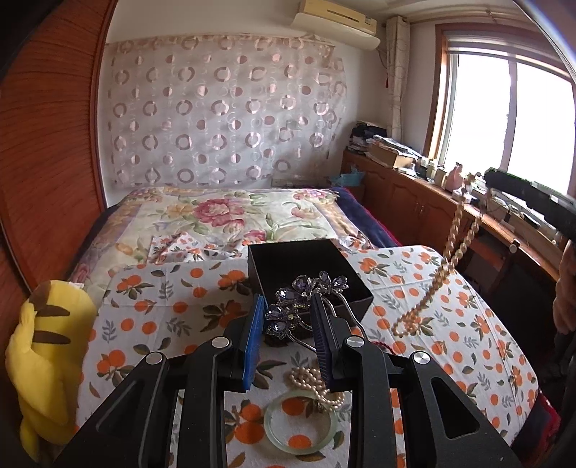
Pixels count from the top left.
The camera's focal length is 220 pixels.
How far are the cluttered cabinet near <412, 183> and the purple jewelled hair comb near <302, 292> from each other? About 5.4 ft, straight-line.
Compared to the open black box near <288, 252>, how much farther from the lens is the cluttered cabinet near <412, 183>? Estimated 3.5 ft.
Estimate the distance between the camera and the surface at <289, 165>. The depth is 6.8 ft.
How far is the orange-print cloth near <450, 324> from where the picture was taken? 0.9 ft from the camera.
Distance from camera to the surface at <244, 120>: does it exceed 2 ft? Yes.
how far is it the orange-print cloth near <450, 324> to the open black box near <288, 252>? They're about 1.0 ft apart.
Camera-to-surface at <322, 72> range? The camera is 5.3 ft from the surface at <322, 72>.
